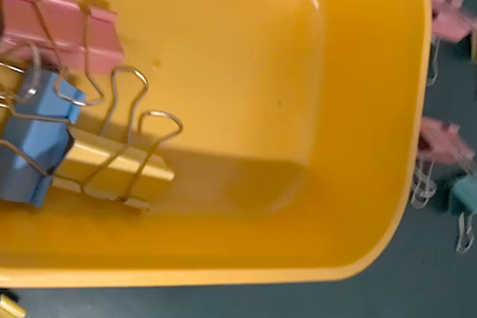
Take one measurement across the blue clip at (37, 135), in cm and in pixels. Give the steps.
Physical span ≈ 5.0 cm
Edge pixels: (8, 200), (63, 80)
Apparent span = √((63 − 8)² + (200 − 80)²) = 132 px
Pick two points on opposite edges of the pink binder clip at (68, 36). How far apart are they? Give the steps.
Physical span ≈ 5.1 cm
Edge pixels: (0, 18), (123, 51)
Apparent span = √((123 − 0)² + (51 − 18)²) = 127 px
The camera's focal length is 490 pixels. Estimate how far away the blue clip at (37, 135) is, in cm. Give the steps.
Distance from the camera = focal length × physical span ÷ apparent span = 490 × 5.0 ÷ 132 = 18.6 cm
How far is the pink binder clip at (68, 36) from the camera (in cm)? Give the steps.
Distance from the camera = focal length × physical span ÷ apparent span = 490 × 5.1 ÷ 127 = 19.7 cm
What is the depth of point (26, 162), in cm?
19.5
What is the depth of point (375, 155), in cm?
25.8
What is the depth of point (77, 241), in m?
0.187
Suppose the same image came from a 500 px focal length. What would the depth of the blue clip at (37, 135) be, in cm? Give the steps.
Distance from the camera = focal length × physical span ÷ apparent span = 500 × 5.0 ÷ 132 = 18.9 cm
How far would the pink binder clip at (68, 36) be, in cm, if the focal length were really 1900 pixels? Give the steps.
Distance from the camera = focal length × physical span ÷ apparent span = 1900 × 5.1 ÷ 127 = 76.3 cm
